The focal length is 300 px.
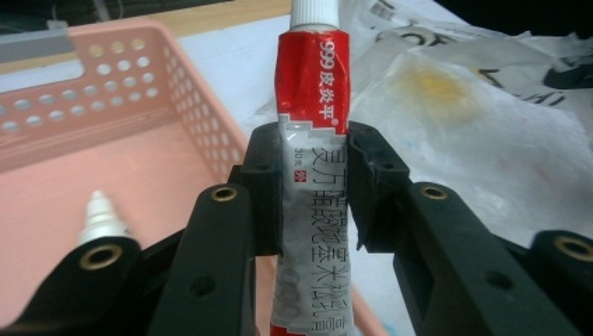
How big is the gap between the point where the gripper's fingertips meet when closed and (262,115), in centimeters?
21.1

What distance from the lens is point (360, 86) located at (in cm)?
36.0

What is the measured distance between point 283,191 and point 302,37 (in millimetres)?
47

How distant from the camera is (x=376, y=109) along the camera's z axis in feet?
1.113

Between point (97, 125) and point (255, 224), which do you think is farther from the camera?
point (97, 125)

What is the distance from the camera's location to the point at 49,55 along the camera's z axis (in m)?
0.213

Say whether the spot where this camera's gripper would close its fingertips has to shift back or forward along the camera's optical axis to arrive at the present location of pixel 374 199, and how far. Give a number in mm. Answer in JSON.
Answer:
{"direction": "back", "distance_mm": 27}

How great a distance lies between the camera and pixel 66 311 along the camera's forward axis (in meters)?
0.048

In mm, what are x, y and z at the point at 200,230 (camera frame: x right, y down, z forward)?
(-21, 13, 65)

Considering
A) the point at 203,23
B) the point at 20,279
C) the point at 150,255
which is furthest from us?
the point at 203,23

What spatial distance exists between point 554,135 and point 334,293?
0.413m

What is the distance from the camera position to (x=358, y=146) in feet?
0.301

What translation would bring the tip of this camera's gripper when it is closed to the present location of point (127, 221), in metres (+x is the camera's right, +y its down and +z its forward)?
(-0.129, 0.044, 0.115)

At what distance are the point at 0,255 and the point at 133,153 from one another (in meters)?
0.107

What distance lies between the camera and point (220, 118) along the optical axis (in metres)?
0.192

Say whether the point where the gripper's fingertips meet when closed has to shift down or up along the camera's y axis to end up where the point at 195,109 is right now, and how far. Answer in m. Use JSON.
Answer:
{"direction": "up", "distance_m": 0.040}

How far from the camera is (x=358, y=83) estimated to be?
14.29 inches

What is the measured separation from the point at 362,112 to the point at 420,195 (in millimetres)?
269

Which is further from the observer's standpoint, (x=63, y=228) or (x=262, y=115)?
(x=262, y=115)

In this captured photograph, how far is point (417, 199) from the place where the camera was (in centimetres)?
7.4

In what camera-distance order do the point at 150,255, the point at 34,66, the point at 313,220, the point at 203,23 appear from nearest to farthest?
1. the point at 150,255
2. the point at 313,220
3. the point at 34,66
4. the point at 203,23

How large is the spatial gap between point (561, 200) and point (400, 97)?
19.5 cm

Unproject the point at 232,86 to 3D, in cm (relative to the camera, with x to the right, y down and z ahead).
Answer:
(-7.0, -8.9, 33.0)

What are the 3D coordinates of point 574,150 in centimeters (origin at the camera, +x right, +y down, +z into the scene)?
(32.8, -2.1, 35.6)

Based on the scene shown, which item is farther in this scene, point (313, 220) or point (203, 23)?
point (203, 23)

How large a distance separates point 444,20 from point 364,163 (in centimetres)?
55.4

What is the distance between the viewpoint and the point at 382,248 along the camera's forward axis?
0.284ft
